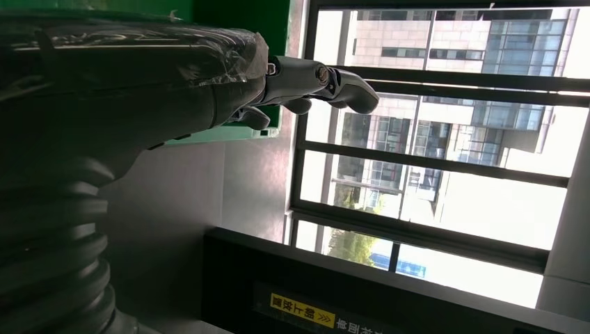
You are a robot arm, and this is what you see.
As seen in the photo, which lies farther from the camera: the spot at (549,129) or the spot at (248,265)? The spot at (549,129) is further away.
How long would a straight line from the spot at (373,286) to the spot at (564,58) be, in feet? Straight line: 8.7 feet.
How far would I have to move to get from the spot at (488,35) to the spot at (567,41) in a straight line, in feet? ~1.6 feet
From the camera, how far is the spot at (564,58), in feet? 6.9 feet or so.
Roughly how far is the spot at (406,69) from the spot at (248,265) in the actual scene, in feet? It comes to 8.2 feet.
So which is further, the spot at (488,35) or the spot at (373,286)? Probably the spot at (488,35).
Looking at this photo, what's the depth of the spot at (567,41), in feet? Approximately 6.8 feet.
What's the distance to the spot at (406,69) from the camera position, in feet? It's 8.3 feet away.
